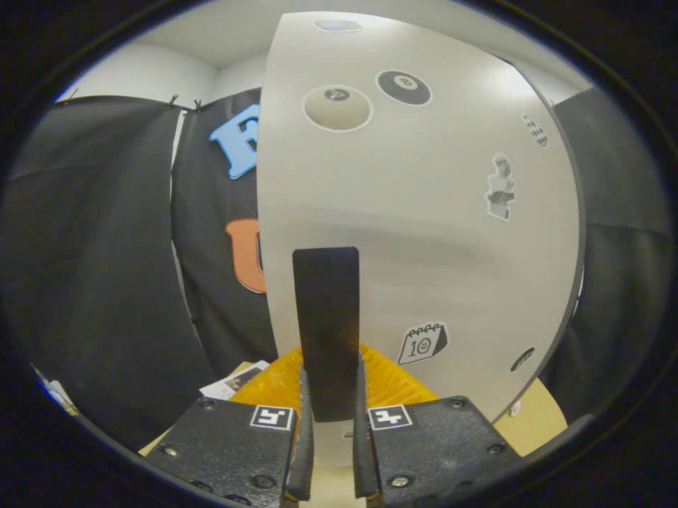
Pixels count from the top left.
Weighing the surface at (210,149) against the surface at (482,235) for camera distance, the nearer is the surface at (482,235).
From the viewpoint of this photo, the surface at (426,119) is 0.153 m away.
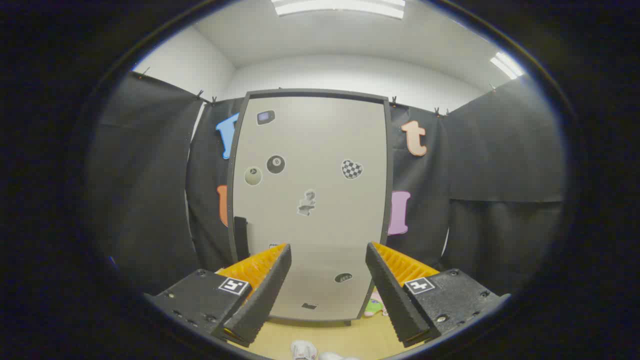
Weighing the surface at (331,177) against the surface at (397,176) for camera distance, the nearer is the surface at (331,177).
From the viewpoint of this photo, the surface at (307,257) is 0.373 m away.
